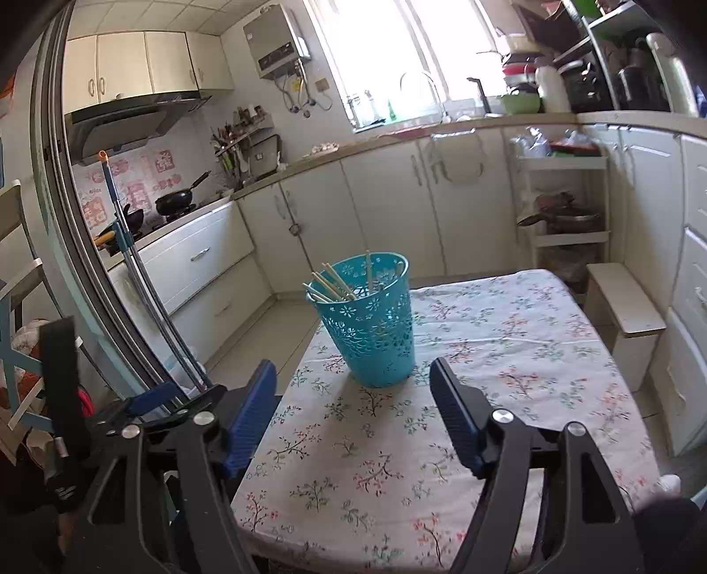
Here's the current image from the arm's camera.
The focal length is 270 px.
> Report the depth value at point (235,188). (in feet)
around 5.9 ft
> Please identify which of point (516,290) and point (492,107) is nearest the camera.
point (516,290)
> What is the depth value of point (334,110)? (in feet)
around 4.8 ft
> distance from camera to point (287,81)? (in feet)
around 4.6 ft
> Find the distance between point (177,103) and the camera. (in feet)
around 3.5 ft
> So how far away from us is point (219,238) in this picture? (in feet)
around 4.4 ft
